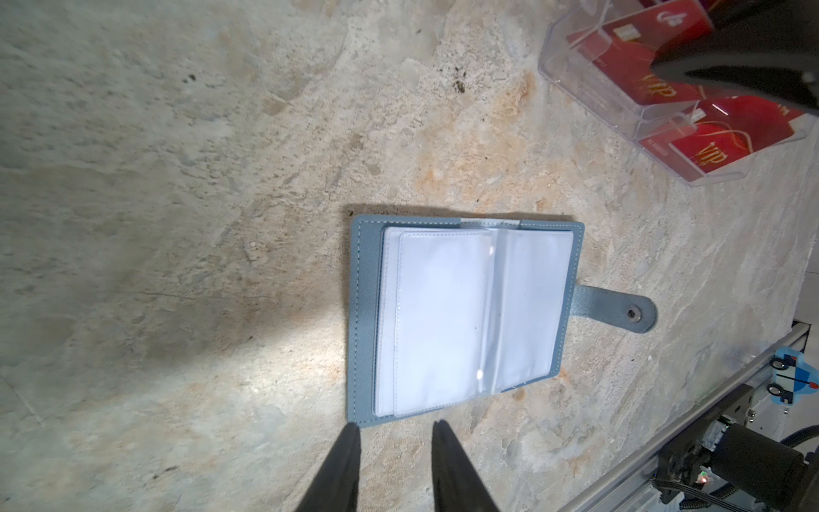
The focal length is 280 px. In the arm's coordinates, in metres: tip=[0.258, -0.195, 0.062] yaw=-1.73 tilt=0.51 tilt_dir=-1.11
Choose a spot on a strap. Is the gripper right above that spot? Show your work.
Strap: pixel (627, 312)
Where the gripper would land: (347, 363)
Gap right in the picture ≈ 0.171 m
Gap up in the picture ≈ 0.011 m
Picture right, in the arm's axes = (cos(yaw), sin(yaw)) = (cos(-1.73), sin(-1.73)) = (-0.159, -0.987)
Picture up, in the arm's axes = (-sin(yaw), cos(yaw)) = (0.987, -0.159)
Move = gap right × picture right + gap up × picture up = 0.171 × (-0.159, -0.987) + 0.011 × (0.987, -0.159) = (-0.016, -0.171) m
New position = tip + move = (0.258, -0.195) + (-0.016, -0.171) = (0.242, -0.366) m
Distance to move = √((-0.016)² + (-0.171)²) = 0.172 m
Lined up (within 0.02 m)? 0.172 ≥ 0.02, so no
